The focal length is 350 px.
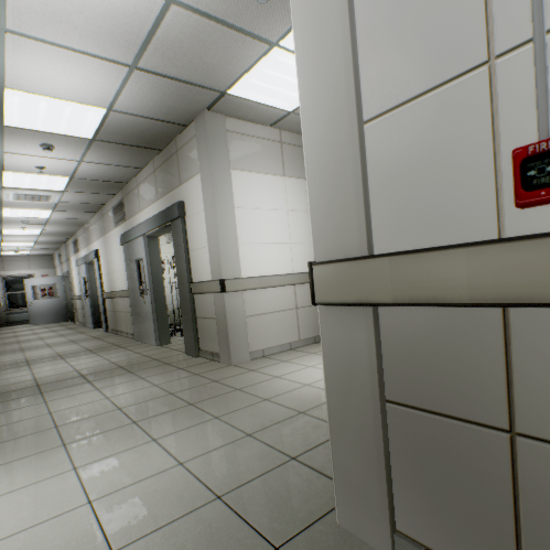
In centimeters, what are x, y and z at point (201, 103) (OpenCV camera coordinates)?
(-88, -206, 449)

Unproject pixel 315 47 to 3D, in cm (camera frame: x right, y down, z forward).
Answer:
(16, -86, 139)

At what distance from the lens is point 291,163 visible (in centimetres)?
552

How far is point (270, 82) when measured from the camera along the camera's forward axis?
13.5ft

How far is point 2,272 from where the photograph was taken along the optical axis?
1757 cm

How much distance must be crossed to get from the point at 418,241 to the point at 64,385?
4.88 metres

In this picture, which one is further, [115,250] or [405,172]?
[115,250]

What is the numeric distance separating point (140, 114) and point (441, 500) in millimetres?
5022

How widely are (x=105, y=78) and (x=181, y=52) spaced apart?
930 millimetres

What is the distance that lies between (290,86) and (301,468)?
4011 mm

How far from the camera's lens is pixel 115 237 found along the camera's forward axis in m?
8.80

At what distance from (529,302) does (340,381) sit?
2.53 ft

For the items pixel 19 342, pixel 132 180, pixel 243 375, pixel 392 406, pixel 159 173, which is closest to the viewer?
pixel 392 406

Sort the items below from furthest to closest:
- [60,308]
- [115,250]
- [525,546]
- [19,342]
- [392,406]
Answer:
[60,308] > [19,342] > [115,250] > [392,406] > [525,546]

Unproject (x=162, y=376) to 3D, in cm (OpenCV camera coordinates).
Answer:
(-140, 129, 446)

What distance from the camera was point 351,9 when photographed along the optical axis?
1.26 meters

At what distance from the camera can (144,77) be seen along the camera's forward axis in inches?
154

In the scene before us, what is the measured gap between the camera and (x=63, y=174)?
22.0ft

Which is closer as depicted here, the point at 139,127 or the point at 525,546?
the point at 525,546

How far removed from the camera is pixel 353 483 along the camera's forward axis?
4.50 ft

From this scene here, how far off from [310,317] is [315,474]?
3717 mm

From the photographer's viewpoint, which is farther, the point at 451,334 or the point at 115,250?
the point at 115,250

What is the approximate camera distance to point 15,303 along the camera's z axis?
703 inches
